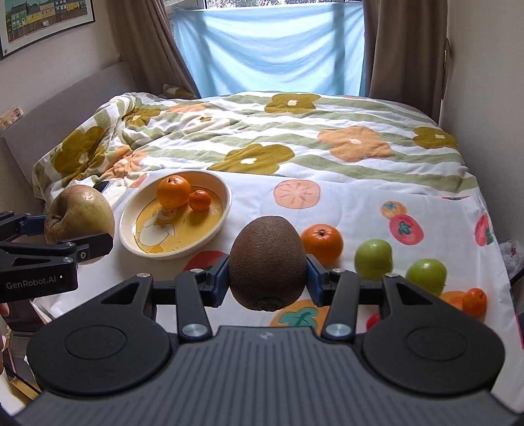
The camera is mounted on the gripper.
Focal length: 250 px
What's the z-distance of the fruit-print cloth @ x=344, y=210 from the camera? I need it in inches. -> 14.9 inches.
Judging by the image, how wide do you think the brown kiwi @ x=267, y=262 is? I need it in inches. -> 1.6 inches.
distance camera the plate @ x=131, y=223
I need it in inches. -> 14.8 inches.
